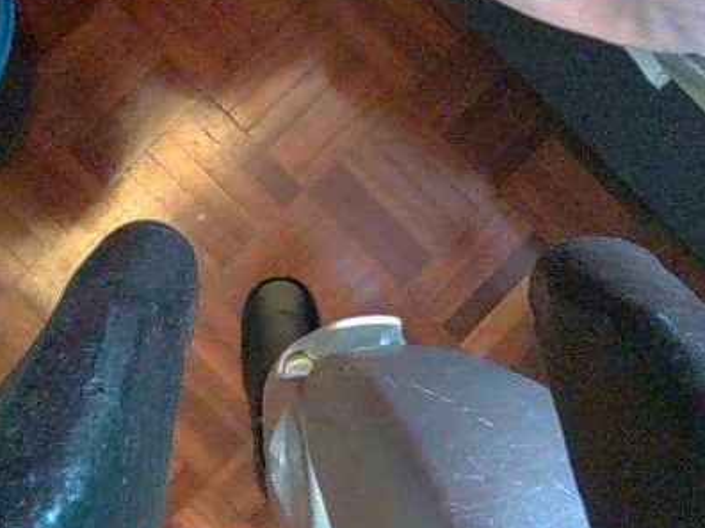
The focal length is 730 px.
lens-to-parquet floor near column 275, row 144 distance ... 64.3 cm.
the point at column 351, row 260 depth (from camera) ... 65.6 cm.
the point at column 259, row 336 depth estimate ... 62.1 cm.
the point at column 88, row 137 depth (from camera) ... 62.4 cm.
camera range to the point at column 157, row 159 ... 63.2 cm.
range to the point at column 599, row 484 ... 8.6 cm.
